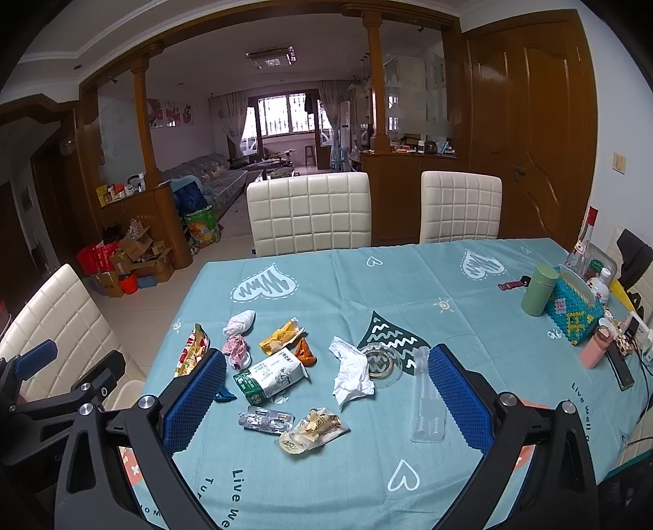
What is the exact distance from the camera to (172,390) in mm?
77

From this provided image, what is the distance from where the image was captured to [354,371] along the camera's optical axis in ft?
1.201

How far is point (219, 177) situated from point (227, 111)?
2.068 m

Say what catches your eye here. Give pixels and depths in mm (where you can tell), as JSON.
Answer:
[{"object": "clear plastic sleeve", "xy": [424, 398]}, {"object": "crumpled white tissue", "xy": [350, 369], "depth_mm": 371}, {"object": "beaded box", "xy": [574, 306]}, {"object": "silver blister pack", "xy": [265, 420], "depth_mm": 303}, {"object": "yellow wrapper", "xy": [282, 336], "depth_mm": 450}, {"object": "green cup", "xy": [538, 289], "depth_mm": 420}]

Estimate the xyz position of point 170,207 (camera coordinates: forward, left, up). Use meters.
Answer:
(1.977, 1.465, 0.659)

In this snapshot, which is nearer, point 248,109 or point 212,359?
point 212,359

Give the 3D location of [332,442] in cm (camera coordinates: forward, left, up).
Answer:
(29.7, -0.8, -23.1)

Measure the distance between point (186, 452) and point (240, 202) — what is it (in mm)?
4108

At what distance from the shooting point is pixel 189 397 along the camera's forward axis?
78mm

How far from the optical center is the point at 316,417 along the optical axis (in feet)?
0.987

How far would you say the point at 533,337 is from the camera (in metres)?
0.397

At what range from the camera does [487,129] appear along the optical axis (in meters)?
1.421

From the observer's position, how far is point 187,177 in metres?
2.430

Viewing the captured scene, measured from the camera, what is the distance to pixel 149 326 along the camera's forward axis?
1.581 meters

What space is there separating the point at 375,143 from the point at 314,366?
78.06 inches

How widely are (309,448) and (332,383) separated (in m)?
0.126

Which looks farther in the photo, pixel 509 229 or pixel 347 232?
pixel 509 229

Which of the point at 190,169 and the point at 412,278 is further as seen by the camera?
the point at 190,169
